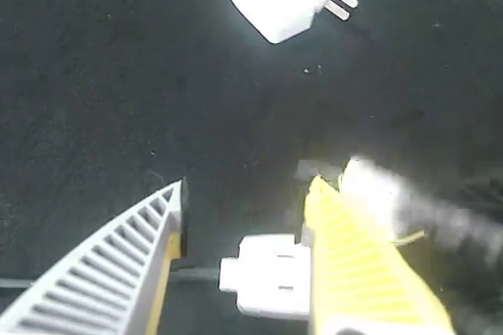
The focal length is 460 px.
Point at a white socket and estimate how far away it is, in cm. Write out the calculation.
Location: (269, 275)
Edge pixels: (263, 316), (266, 234)
Size in pixels = √((266 - 263)² + (316 - 234)²) = 82 px
True size ≈ 3.0 cm
Distance from the camera = focal length × true size / size in pixels = 460 × 3.0 / 82 = 16.8 cm
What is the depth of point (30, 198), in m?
0.201
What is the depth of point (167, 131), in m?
0.226
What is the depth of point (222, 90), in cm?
24.2
